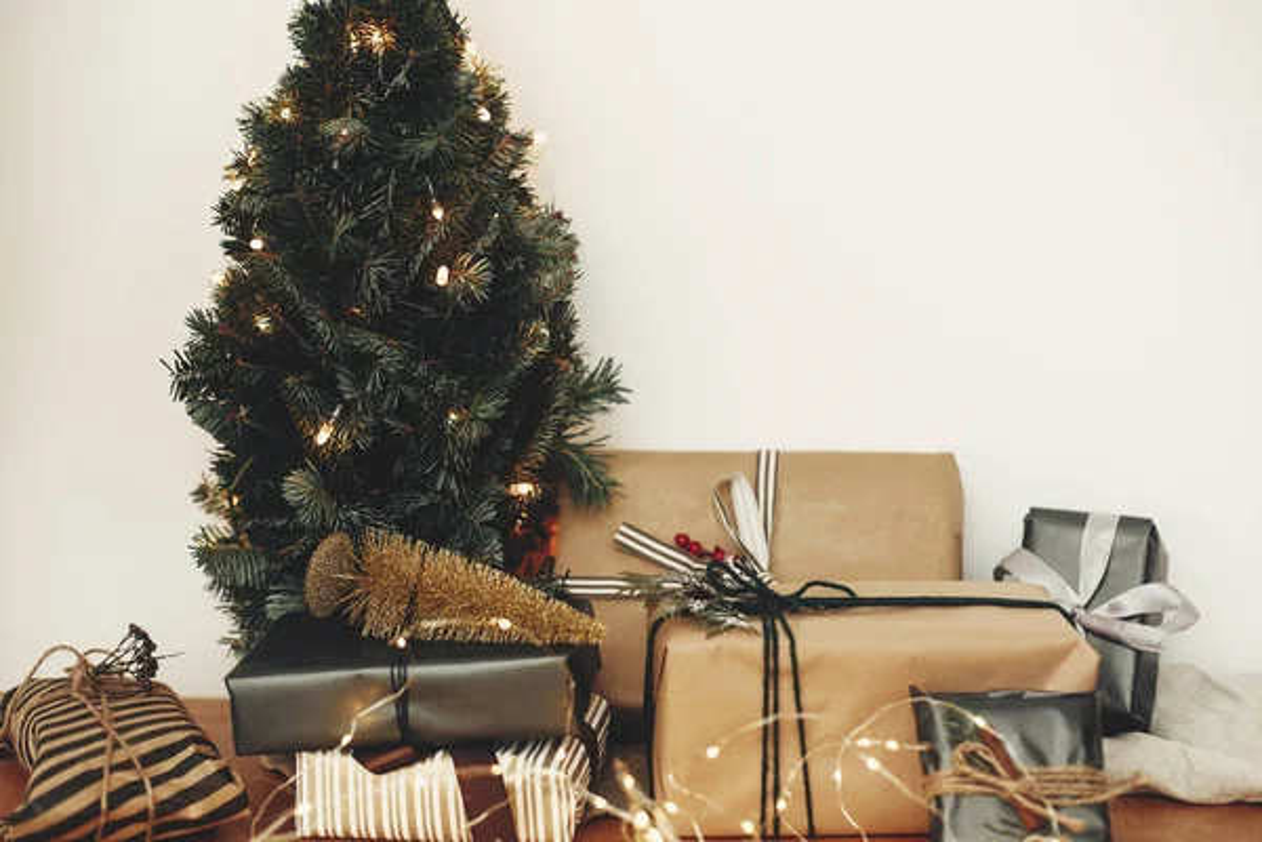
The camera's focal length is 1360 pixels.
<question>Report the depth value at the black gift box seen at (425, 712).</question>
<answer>982 mm</answer>
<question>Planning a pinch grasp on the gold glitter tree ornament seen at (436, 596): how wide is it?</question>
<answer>69 mm</answer>
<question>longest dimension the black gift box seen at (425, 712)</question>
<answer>262 mm</answer>
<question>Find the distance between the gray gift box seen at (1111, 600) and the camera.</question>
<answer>1133 mm</answer>
